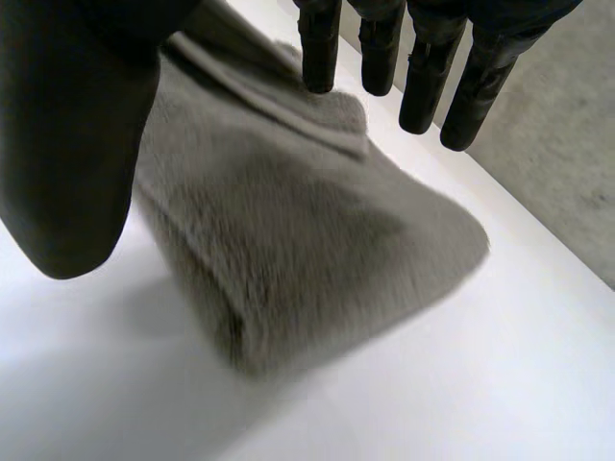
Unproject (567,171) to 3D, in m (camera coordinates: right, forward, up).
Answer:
(0.381, 0.543, 0.081)

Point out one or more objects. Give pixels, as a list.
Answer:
- towel (308, 241)

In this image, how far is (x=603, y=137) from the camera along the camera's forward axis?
511 mm

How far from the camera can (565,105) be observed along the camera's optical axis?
1.754 ft

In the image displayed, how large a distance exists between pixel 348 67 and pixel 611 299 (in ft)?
1.63

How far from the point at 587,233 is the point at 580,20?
294 mm

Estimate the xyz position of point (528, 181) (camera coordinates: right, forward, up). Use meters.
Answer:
(0.344, 0.578, 0.071)

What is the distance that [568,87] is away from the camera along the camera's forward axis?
0.53 metres

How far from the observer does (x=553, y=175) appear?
21.85 inches

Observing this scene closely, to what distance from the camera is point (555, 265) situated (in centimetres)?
45.9

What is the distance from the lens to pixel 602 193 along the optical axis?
51.9 cm

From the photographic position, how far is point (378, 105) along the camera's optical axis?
54.1cm

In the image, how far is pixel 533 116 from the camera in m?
0.56

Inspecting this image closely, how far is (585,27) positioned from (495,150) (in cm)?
19.1
